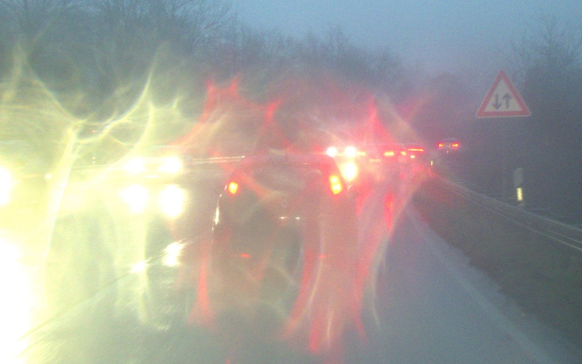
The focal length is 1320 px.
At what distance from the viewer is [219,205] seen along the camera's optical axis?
45.4 ft

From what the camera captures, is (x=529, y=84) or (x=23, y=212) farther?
(x=23, y=212)

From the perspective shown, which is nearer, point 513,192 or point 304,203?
point 304,203

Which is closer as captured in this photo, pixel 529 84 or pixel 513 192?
pixel 513 192

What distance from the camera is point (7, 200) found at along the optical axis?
26.2 metres

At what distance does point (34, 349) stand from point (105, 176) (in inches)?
1700

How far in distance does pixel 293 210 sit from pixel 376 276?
109 cm

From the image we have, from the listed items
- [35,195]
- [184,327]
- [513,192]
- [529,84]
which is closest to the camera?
[184,327]

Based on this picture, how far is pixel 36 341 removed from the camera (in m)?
9.56

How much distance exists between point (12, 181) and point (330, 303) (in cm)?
1396

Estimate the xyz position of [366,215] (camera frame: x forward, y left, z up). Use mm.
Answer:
(13765, -789, -349)

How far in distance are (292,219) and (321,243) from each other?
0.38 meters

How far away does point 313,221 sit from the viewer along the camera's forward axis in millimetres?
13748

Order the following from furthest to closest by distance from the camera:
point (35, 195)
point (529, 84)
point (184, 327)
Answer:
point (35, 195) > point (529, 84) > point (184, 327)

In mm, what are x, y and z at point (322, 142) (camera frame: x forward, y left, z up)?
(13860, -329, 409)

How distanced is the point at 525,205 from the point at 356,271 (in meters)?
5.00

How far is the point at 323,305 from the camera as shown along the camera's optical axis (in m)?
13.6

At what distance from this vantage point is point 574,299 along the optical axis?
42.1ft

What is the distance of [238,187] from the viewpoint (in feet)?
46.1

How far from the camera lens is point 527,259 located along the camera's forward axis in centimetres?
1730

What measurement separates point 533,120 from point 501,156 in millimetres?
726

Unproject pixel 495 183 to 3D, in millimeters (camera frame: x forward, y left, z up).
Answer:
(20138, -3109, -24)

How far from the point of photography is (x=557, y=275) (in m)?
14.8
